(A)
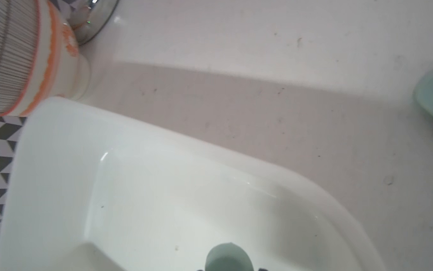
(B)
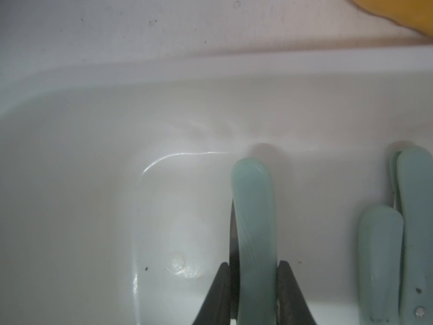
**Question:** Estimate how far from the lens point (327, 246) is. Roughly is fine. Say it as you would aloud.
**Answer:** ten centimetres

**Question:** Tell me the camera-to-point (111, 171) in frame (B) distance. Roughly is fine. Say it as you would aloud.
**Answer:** twelve centimetres

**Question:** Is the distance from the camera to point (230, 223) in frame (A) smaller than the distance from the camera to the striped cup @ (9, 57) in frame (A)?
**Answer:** yes

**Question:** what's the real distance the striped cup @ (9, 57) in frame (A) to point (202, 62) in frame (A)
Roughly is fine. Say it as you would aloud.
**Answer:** sixteen centimetres

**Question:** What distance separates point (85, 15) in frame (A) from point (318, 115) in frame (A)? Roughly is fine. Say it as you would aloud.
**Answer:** twenty-five centimetres

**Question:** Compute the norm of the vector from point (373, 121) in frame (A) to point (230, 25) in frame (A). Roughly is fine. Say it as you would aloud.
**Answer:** eleven centimetres

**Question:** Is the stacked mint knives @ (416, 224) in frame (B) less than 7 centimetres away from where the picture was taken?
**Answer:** no

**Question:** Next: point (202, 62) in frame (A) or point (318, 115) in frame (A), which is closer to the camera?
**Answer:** point (318, 115) in frame (A)

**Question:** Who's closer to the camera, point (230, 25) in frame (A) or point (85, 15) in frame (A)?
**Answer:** point (230, 25) in frame (A)

